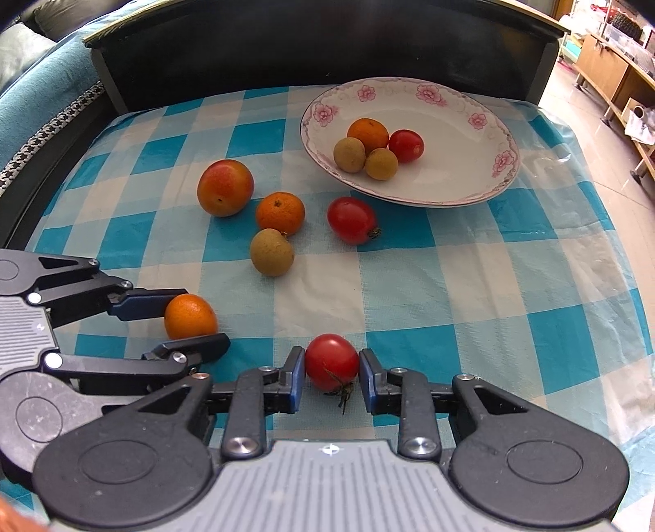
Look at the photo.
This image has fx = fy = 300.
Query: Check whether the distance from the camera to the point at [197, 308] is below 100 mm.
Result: no
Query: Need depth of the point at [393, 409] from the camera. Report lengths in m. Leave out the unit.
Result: 0.096
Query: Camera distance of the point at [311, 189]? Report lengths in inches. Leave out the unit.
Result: 9.2
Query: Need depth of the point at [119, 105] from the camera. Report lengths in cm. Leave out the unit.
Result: 35.8
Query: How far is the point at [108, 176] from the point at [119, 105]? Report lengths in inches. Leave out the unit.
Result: 9.3
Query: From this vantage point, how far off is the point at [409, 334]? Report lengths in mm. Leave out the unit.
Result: 180
